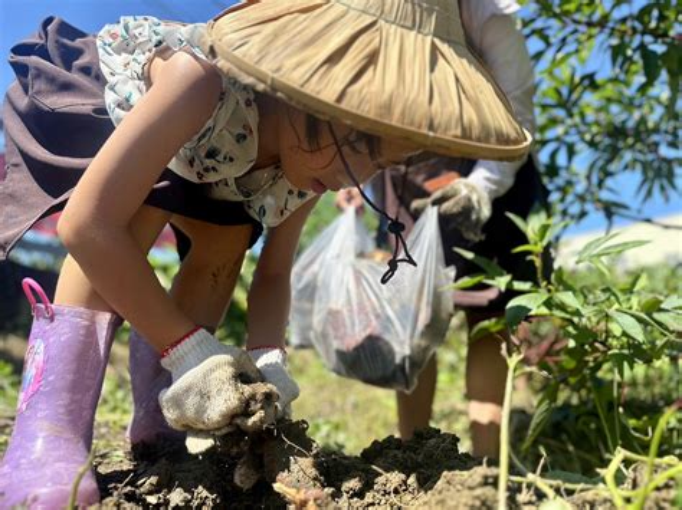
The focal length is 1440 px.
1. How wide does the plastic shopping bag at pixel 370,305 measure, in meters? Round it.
0.3
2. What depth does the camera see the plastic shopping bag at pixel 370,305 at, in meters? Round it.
2.4
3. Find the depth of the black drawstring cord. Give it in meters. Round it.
1.8
